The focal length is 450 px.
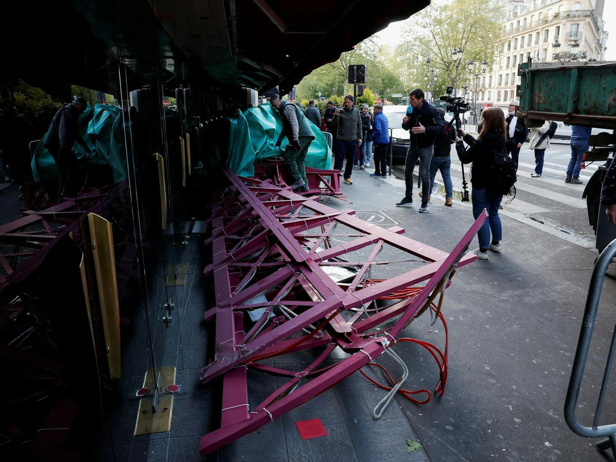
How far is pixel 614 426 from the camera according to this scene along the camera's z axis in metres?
2.41

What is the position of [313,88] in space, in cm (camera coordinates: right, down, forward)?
(75, -1966, 6212)

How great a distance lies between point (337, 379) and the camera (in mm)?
2648

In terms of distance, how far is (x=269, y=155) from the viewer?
31.6 ft

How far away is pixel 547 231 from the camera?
23.5 feet

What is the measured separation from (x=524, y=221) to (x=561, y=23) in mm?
77629

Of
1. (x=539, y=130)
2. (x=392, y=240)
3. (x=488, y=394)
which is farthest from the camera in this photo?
(x=539, y=130)

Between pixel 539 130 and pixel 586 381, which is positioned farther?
pixel 539 130

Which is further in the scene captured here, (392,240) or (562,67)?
(562,67)

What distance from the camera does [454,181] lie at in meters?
12.5

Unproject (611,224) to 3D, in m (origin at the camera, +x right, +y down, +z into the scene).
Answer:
(3.62, -0.08, 5.31)

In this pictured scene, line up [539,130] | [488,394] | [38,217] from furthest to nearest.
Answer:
[539,130] → [488,394] → [38,217]

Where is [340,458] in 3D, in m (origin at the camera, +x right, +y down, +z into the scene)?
(0.18, 1.30, 2.56)

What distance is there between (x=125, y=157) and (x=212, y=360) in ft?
6.11

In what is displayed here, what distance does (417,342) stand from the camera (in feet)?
12.1

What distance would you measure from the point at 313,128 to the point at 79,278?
958 centimetres

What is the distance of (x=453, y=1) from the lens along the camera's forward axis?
48.4m

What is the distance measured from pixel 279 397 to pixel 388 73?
72.9 metres

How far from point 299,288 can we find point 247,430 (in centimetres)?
215

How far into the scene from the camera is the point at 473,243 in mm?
6589

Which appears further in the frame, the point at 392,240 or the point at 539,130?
the point at 539,130

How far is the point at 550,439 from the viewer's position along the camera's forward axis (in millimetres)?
2728

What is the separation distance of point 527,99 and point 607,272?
4003mm
